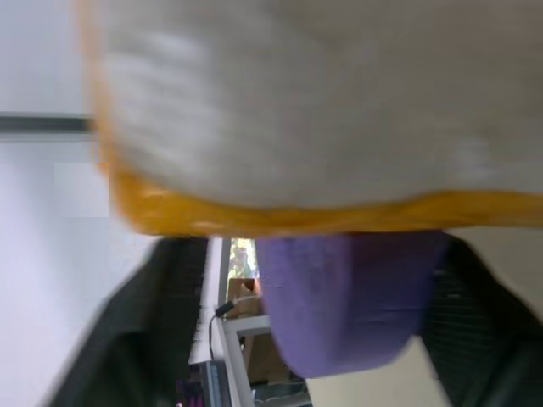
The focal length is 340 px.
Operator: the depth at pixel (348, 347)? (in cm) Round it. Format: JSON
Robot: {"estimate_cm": 8}
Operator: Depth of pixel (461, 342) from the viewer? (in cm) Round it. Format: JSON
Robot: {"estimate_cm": 7}
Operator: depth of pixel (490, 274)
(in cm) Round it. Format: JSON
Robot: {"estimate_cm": 7}
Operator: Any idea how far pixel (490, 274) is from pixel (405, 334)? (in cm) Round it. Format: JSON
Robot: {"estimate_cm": 2}
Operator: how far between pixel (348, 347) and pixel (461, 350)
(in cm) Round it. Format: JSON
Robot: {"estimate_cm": 2}
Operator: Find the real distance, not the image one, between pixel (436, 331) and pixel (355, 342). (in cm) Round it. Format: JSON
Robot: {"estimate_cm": 2}
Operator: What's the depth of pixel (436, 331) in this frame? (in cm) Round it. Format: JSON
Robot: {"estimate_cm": 7}
